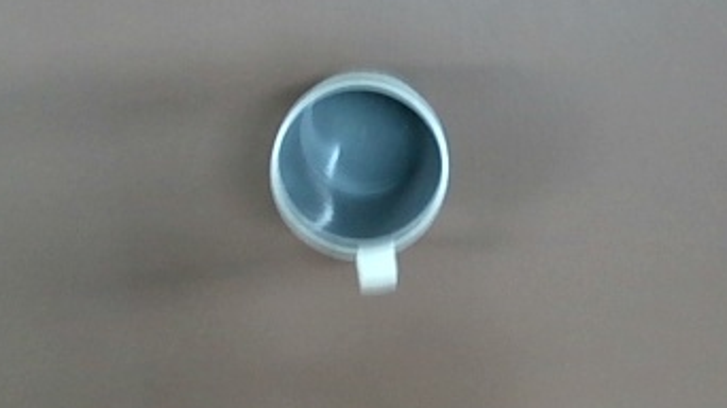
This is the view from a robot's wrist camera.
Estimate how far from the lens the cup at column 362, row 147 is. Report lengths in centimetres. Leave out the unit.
46.6

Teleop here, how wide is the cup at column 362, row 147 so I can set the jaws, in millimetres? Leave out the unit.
92

